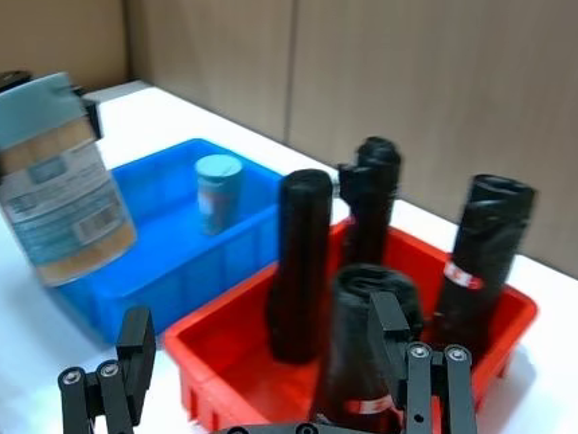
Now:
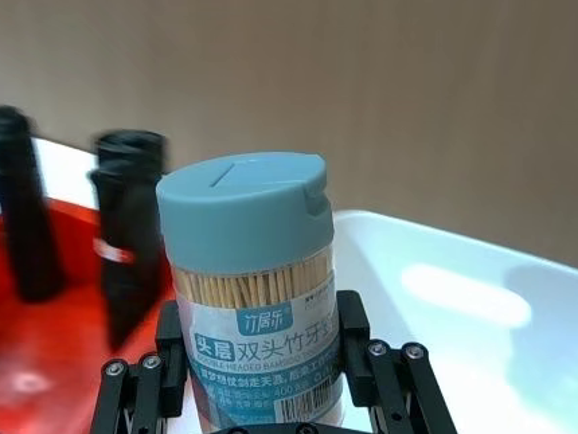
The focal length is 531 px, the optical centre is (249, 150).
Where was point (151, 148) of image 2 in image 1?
[526, 195]
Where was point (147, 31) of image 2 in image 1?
[470, 90]
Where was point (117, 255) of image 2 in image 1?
[467, 282]
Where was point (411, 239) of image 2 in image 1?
out of view
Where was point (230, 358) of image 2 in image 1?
out of view
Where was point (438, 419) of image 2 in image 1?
on the gripper
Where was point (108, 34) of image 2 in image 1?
[428, 87]
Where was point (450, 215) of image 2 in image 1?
out of view
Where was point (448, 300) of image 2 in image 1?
out of view
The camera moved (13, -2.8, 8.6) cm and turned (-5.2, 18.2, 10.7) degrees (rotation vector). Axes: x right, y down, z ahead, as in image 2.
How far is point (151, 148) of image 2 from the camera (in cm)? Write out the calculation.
In image 1: (526, 195)
Lens distortion: small
With the camera's turn undone = (526, 195) rotated by (5.2, -18.2, -10.7) degrees = (336, 112)
Shift in x = 336 - 151 = 185 px
Pixels from centre = 336 - 249 = 87 px
Depth = (focal length · move right - pixels from centre · move ahead) / shift = (531 · 13 - 87 · 8.6) / 185 = (6903 - 748.2) / 185 = 6154.8 / 185 = 33.3 cm
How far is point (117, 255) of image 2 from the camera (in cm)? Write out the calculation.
In image 1: (467, 282)
Lens distortion: small
With the camera's turn undone = (467, 282) rotated by (5.2, -18.2, -10.7) degrees = (300, 200)
Shift in x = 300 - 117 = 183 px
Pixels from centre = 300 - 249 = 51 px
Depth = (focal length · move right - pixels from centre · move ahead) / shift = (531 · 13 - 51 · 8.6) / 183 = (6903 - 438.6) / 183 = 6464.4 / 183 = 35.3 cm
